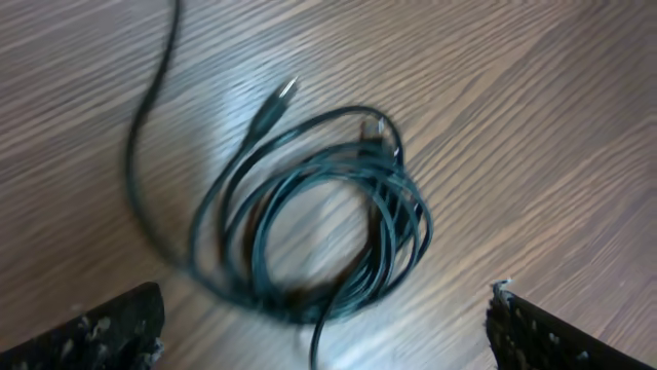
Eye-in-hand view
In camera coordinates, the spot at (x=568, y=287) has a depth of 308 millimeters.
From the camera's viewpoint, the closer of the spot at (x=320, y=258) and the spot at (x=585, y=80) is the spot at (x=320, y=258).
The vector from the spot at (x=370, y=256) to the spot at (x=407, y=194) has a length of 51 millimeters.
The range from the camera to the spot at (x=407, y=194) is 236 millimeters.
